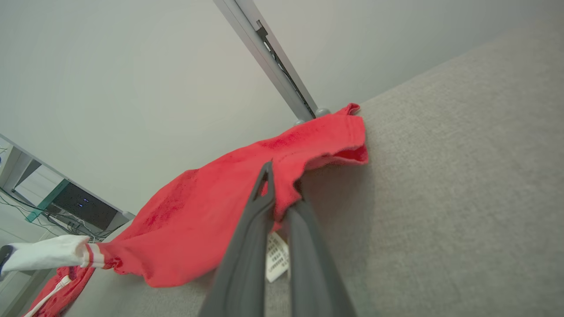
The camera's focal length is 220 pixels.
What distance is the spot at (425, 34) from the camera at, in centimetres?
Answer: About 43.9 centimetres.
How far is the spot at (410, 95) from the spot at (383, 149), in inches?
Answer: They're about 3.4 inches apart.
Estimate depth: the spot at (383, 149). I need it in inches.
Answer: It's 7.9 inches away.
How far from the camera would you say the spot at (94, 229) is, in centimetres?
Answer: That's 171.7 centimetres.
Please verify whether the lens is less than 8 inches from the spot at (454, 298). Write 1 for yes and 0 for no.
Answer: 1
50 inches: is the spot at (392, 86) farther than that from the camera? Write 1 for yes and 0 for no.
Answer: 0
